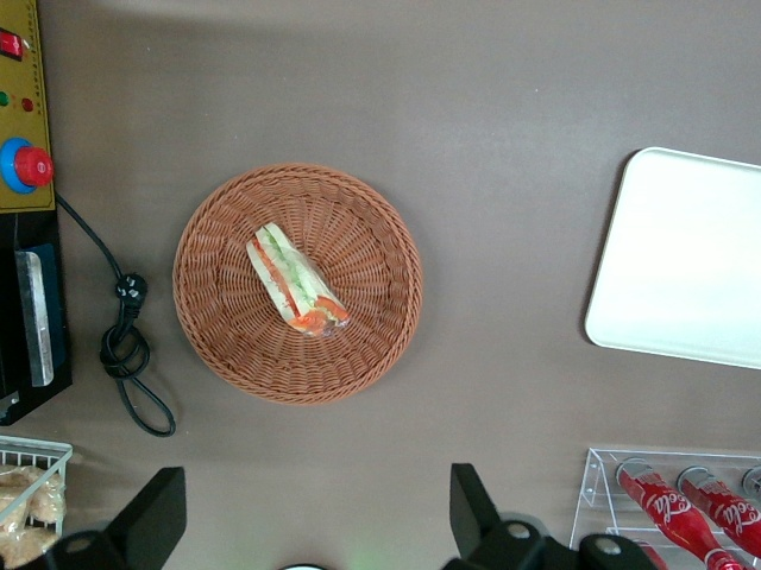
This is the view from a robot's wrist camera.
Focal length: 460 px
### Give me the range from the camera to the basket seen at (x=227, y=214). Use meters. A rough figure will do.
0.55 m

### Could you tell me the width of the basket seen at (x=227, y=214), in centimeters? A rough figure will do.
29 cm

